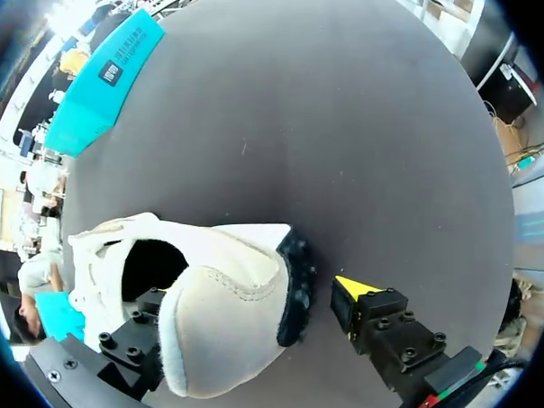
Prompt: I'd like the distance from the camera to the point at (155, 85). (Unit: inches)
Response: 9.7 in.

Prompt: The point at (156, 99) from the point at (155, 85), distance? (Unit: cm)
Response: 5.3 cm.

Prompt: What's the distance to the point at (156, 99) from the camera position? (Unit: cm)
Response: 23.3 cm.

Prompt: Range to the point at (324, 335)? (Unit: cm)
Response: 12.9 cm.

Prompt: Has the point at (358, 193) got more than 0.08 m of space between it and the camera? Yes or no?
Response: Yes.

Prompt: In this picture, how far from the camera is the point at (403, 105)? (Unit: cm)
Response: 14.3 cm.

